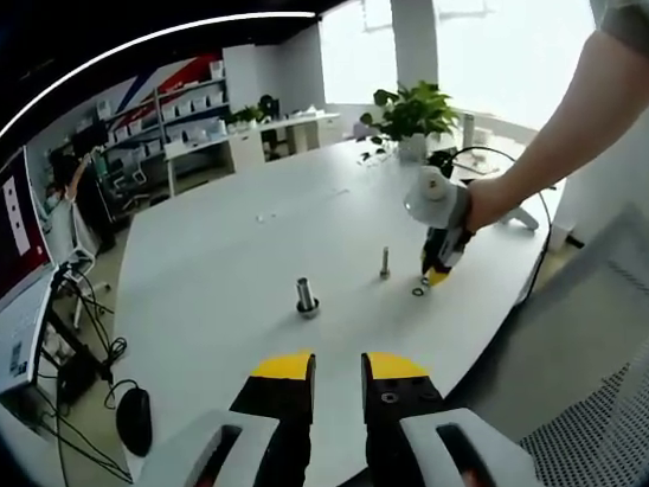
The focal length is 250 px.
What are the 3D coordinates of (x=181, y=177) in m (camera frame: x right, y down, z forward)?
(-2.925, -1.345, 4.407)

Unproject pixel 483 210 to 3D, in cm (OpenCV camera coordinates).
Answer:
(21.5, -4.5, 28.9)

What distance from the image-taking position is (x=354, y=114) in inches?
146.91

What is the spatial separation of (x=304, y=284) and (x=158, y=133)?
568.5cm

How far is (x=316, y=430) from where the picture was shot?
0.230 m

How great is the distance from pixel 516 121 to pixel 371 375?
104.09 inches

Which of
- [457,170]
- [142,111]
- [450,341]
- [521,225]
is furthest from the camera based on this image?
[142,111]

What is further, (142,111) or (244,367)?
(142,111)

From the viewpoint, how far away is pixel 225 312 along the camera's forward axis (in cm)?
40.5

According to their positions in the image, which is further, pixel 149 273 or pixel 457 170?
pixel 457 170

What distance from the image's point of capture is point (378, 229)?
1.863ft

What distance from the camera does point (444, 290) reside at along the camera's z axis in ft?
1.267

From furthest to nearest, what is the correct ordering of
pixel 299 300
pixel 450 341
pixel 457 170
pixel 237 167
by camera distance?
pixel 237 167 → pixel 457 170 → pixel 299 300 → pixel 450 341

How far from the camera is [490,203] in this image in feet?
0.914

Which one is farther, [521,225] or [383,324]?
[521,225]

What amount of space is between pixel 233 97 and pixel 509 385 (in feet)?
19.548

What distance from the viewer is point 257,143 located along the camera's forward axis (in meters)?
2.888

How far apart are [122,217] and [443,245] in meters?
4.513

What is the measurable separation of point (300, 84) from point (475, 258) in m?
5.360

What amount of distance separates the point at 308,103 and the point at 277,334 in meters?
5.184

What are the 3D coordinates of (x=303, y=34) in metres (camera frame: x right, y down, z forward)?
(-0.466, -4.203, 3.761)

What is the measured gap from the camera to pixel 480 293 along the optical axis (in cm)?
36.5

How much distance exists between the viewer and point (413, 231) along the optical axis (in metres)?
0.543
